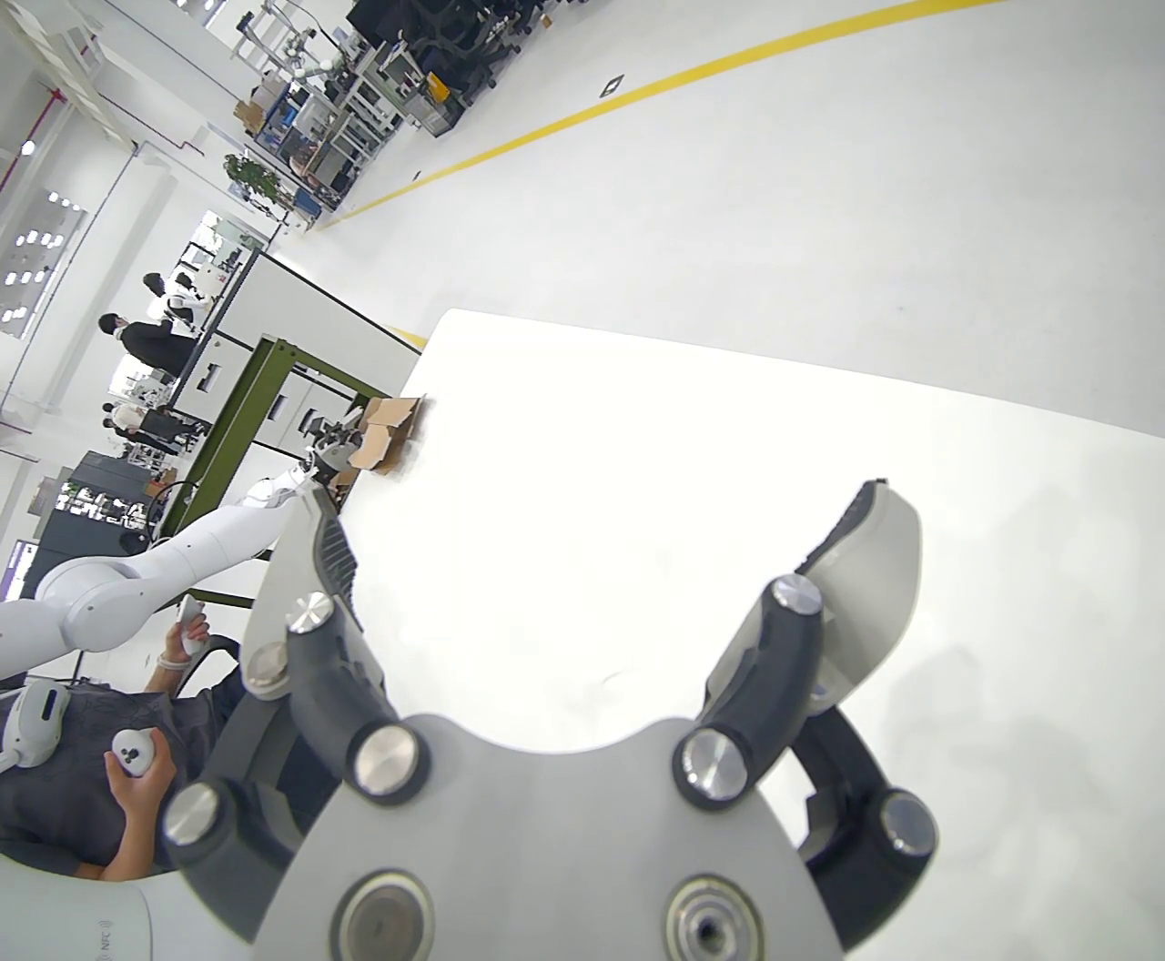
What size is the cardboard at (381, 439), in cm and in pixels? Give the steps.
Real size ≈ 12.5 cm
Opposite edges: (372, 471), (395, 398)
Size in pixels = √((395 - 372)² + (471 - 398)²) = 77 px
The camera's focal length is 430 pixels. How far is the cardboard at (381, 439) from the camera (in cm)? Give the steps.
Distance from the camera = focal length · real size / size in pixels = 430 · 12.5 / 77 = 69.8 cm
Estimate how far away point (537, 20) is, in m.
2.834
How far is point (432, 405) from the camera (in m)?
0.695
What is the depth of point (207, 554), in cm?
64.8
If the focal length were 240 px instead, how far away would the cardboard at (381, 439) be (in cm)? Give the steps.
Distance from the camera = focal length · real size / size in pixels = 240 · 12.5 / 77 = 39.0 cm
